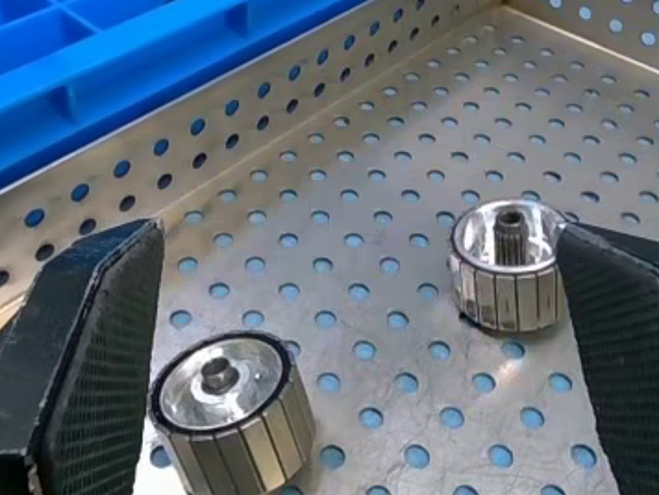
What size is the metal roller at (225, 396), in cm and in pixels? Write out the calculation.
Real size: about 3.7 cm
Edge pixels: (199, 343), (271, 487)
Size in the image = sqrt((271 - 199)^2 + (487 - 343)^2) = 161 px
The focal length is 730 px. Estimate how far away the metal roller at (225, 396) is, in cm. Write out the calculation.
Distance = focal length * real size / size in the image = 730 * 3.7 / 161 = 16.8 cm
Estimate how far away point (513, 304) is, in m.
0.202
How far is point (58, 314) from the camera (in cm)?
7.3
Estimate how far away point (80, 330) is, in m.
0.071
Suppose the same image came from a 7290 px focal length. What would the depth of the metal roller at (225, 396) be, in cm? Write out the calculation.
Distance = focal length * real size / size in the image = 7290 * 3.7 / 161 = 167.5 cm
